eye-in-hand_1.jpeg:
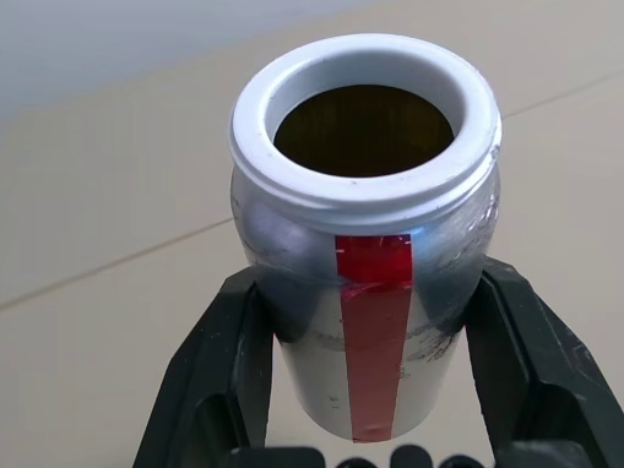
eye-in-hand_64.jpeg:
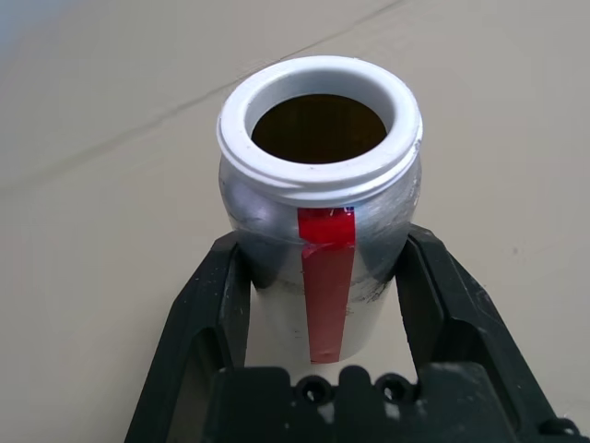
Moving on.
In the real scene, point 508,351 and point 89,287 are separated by 23.3 cm, point to point.
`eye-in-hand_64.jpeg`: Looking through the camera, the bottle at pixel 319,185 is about 7.2 cm away.
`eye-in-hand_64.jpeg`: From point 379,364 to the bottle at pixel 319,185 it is 12.8 cm.
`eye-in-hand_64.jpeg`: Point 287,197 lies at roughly 7.5 cm from the camera.
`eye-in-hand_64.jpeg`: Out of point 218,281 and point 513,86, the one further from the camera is point 513,86.
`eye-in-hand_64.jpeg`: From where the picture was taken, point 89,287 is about 22.7 cm away.
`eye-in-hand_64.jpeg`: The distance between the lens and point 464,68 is 26.6 cm.
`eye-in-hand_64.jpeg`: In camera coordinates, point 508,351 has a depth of 6.9 cm.
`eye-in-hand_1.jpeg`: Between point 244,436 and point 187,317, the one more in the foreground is point 244,436.
